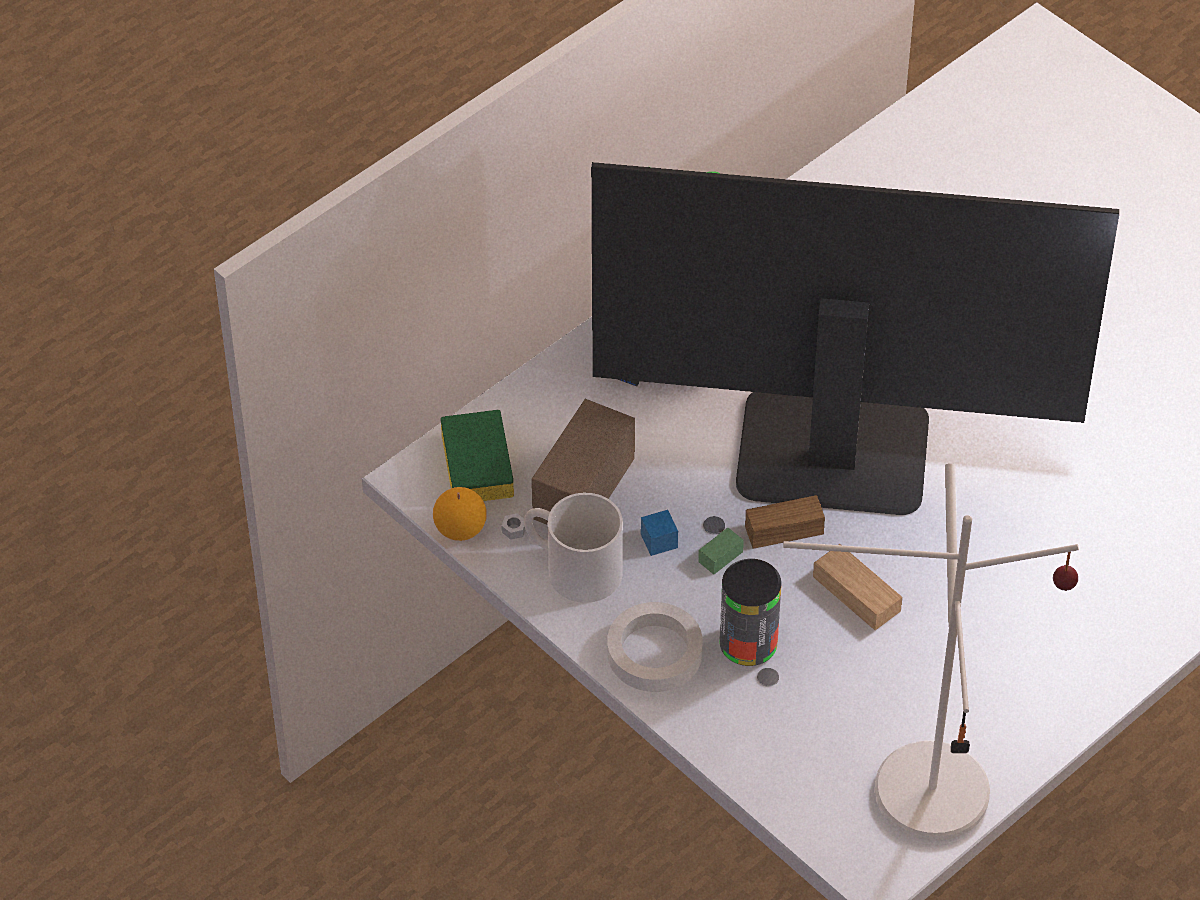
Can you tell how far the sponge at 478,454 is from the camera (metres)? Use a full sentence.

From the viewpoint of this photo, the sponge at 478,454 is 4.05 meters away.

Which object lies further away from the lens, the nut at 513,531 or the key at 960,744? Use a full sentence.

Between the nut at 513,531 and the key at 960,744, the object deeper in the scene is the nut.

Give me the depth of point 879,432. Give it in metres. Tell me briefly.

The camera depth at point 879,432 is 4.10 meters.

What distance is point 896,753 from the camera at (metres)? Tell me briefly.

Point 896,753 is at a depth of 3.80 meters.

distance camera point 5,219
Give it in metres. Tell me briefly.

Measured from the camera, point 5,219 is 5.53 meters away.

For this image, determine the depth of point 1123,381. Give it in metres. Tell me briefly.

The depth of point 1123,381 is 4.16 meters.

